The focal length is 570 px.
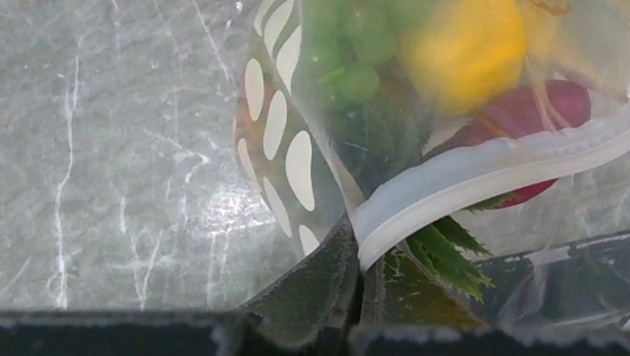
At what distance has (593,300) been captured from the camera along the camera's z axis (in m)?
0.405

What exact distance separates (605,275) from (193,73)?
1.073ft

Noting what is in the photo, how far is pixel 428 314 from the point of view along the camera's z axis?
0.079 meters

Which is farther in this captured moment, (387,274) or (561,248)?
(561,248)

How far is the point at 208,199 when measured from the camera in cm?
40.9

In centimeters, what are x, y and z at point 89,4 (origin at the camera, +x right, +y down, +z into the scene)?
(-13.9, -10.9, 36.9)

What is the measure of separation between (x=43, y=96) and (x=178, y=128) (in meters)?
0.088

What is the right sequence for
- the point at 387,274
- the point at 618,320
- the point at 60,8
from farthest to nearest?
the point at 618,320, the point at 60,8, the point at 387,274

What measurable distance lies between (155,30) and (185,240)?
147 millimetres

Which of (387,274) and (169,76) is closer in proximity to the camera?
(387,274)

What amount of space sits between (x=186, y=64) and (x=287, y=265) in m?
0.157

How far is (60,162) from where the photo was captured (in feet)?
1.343

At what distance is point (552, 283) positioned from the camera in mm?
405

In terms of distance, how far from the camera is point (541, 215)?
38.9cm

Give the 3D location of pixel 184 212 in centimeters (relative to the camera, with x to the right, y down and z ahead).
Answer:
(-9.0, 2.4, 41.4)

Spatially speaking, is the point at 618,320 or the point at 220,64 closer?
the point at 220,64

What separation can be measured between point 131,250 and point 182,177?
0.070 meters

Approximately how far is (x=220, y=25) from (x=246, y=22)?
0.055 feet

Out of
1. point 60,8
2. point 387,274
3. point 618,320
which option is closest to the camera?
point 387,274

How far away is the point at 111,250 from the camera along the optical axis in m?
0.430

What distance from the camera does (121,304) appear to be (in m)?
0.444

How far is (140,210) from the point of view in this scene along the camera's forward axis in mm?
416

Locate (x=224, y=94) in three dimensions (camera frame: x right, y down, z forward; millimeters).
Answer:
(-58, -55, 381)
